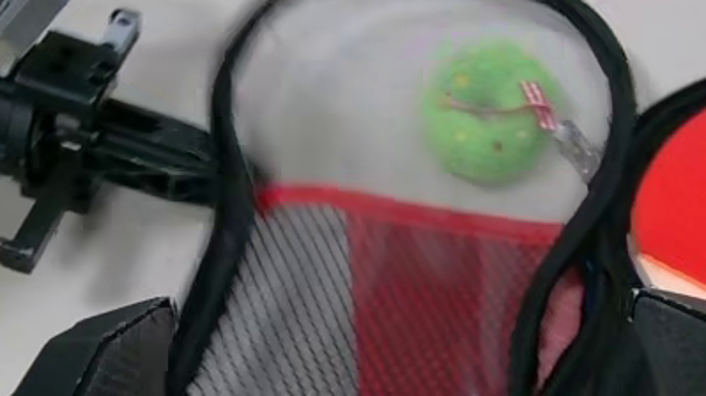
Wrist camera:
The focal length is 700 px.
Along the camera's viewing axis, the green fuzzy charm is 30.7 centimetres out.
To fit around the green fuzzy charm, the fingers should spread 5.7 centimetres.
